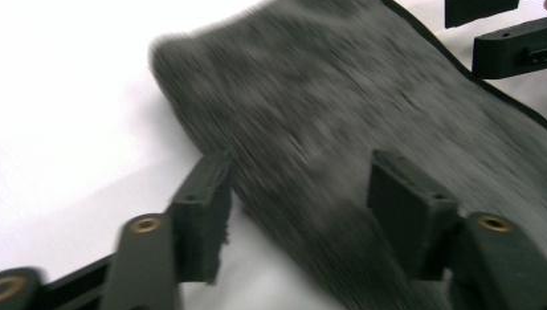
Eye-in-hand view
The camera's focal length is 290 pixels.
Any idea how far the cloth seen at (335, 115) is from point (322, 143)?
(A) 8.1 centimetres (B) 17.3 centimetres (C) 1.8 centimetres (D) 3.8 centimetres
C
Between point (348, 253) and point (490, 178), what's the distance?
(A) 4.1 centimetres (B) 14.8 centimetres (C) 7.8 centimetres
C
How much deeper does point (490, 178) sit in the image than point (351, 260)?
(A) 0.5 centimetres (B) 2.9 centimetres (C) 1.6 centimetres (D) 0.9 centimetres
B
